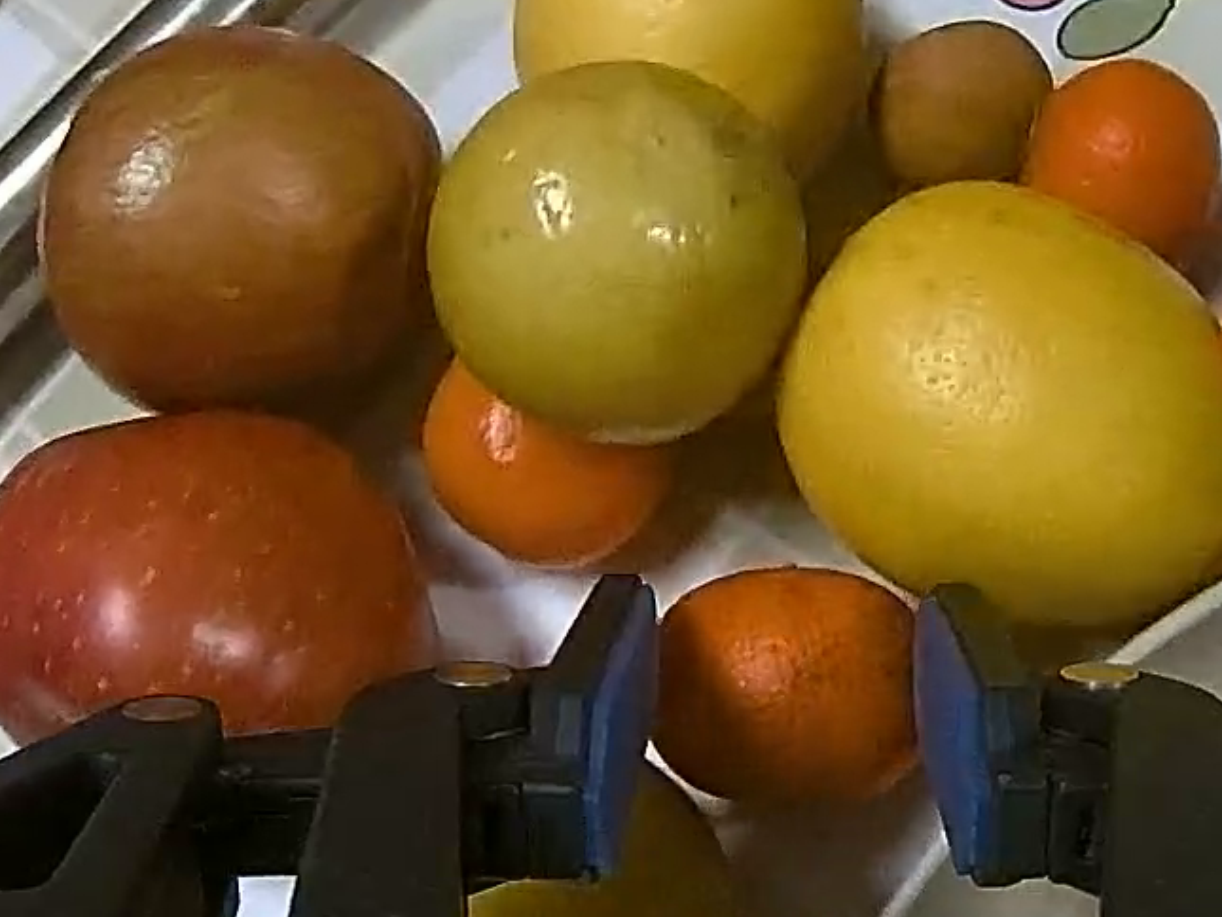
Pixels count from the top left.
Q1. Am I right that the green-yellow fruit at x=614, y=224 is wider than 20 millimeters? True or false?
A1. true

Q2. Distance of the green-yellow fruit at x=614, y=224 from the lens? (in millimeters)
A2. That's 160 millimeters.

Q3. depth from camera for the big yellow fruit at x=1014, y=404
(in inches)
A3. That's 6.3 inches.

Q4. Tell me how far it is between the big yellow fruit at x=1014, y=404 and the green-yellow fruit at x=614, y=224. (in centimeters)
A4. Roughly 5.0 centimeters in a straight line.

